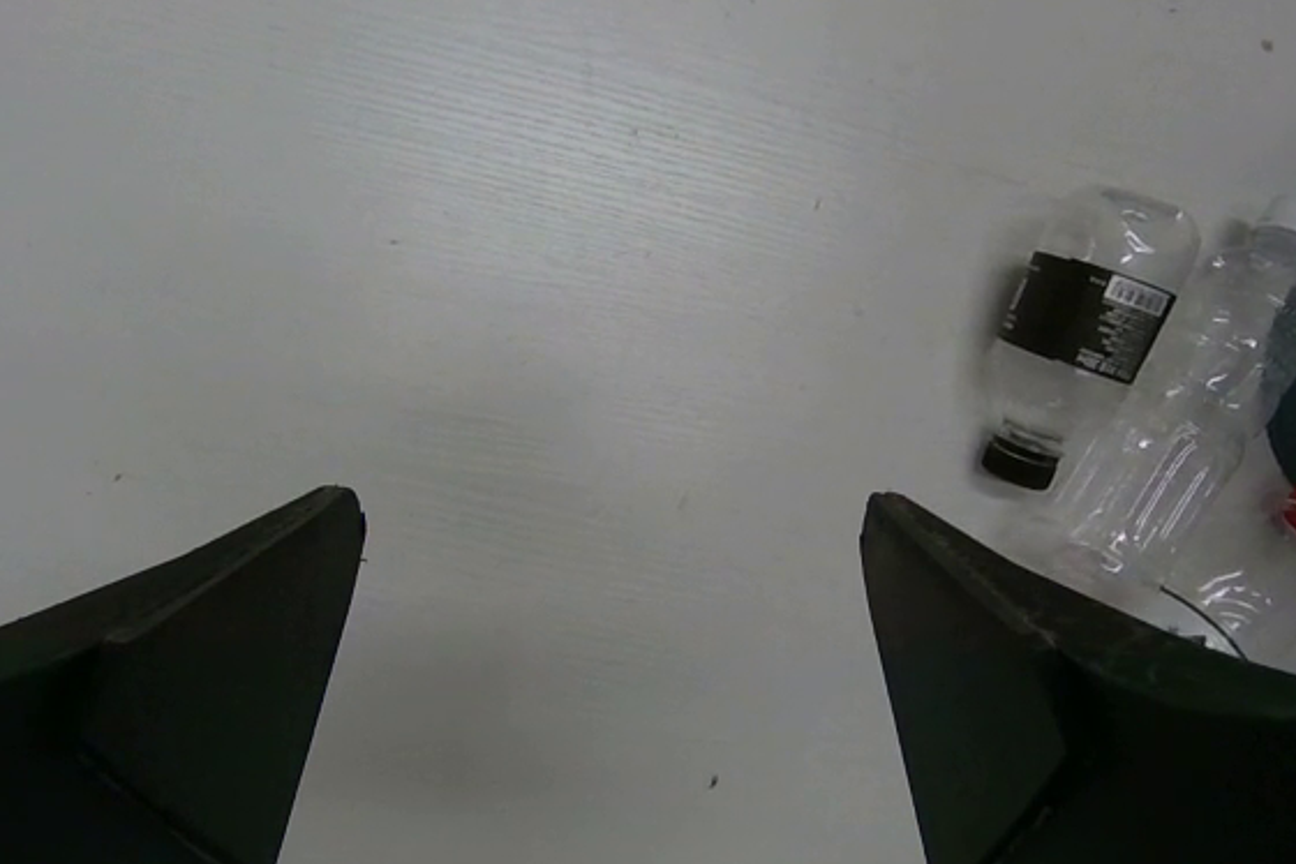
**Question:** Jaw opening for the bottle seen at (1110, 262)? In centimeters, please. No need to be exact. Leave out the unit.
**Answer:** 6

